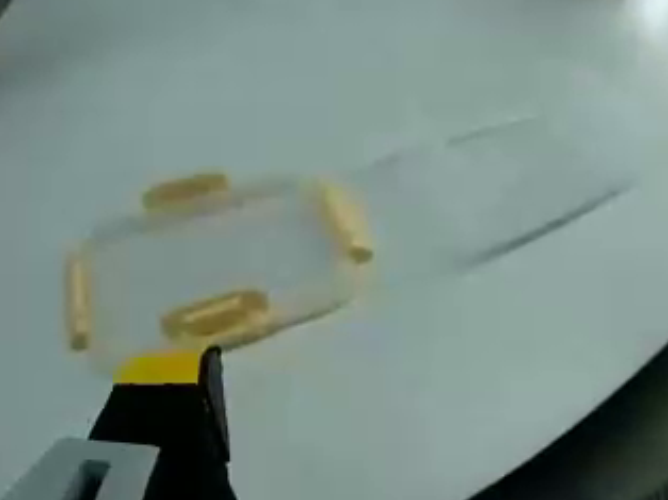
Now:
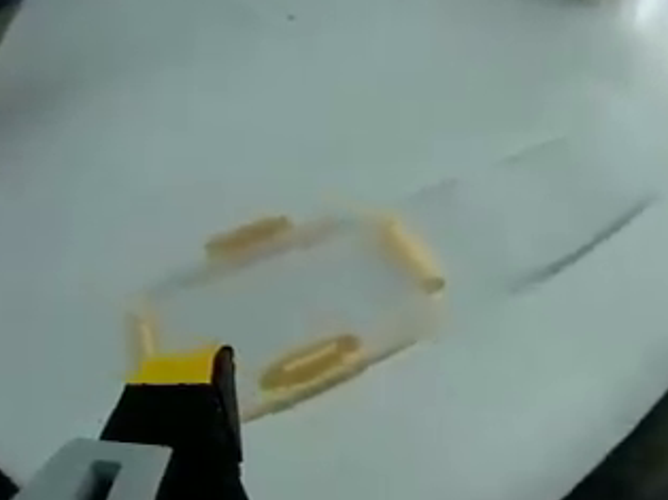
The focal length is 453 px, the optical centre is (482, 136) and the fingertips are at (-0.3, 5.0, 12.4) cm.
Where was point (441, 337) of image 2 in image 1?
[365, 307]
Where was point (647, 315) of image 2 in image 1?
[602, 308]
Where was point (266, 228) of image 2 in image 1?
[202, 185]
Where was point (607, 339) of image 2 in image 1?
[551, 329]
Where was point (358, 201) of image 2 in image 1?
[311, 167]
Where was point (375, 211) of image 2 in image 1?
[318, 178]
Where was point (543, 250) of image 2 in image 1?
[497, 228]
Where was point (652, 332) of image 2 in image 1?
[604, 327]
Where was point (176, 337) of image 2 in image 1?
[104, 282]
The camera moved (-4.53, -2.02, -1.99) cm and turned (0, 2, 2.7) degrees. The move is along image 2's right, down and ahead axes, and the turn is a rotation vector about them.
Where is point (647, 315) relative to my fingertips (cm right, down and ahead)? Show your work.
Match in image 1: (602, 308)
Lens distortion: too large to triangulate
Depth by eye ≈ 28.7 cm
Right of the camera ≈ 11.7 cm
Down from the camera ≈ 12.7 cm
From the fingertips = (right, down, depth) − fingertips = (11.7, 12.7, 28.7) − (-0.3, 5.0, 12.4) = (12.0, 7.7, 16.3) cm
Would the fingertips close on that exact spot? no
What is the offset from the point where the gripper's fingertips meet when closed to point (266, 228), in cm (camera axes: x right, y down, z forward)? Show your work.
Match in image 1: (202, 185)
Lens distortion: too large to triangulate
Depth by eye ≈ 26.3 cm
Right of the camera ≈ -13.8 cm
Down from the camera ≈ 5.9 cm
From the fingertips = (right, down, depth) − fingertips = (-13.8, 5.9, 26.3) − (-0.3, 5.0, 12.4) = (-13.5, 0.9, 13.9) cm
Would the fingertips close on that exact spot? no
